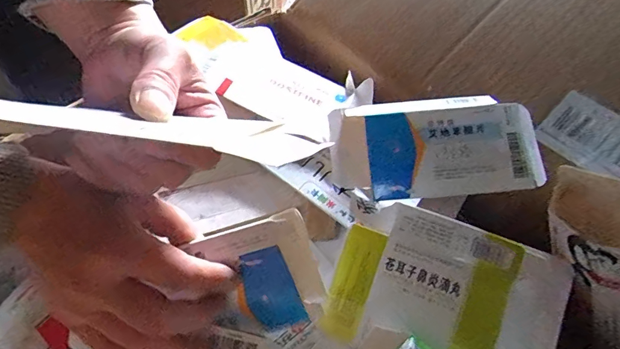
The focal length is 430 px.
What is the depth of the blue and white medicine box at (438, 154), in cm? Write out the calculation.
Edges: (332, 157), (536, 139)
Physical size ≈ 16.1 cm
Size in the image = sqrt((536 - 332)^2 + (157 - 139)^2) = 205 px
Distance = focal length * physical size / size in the image = 430 * 16.1 / 205 = 33.8 cm
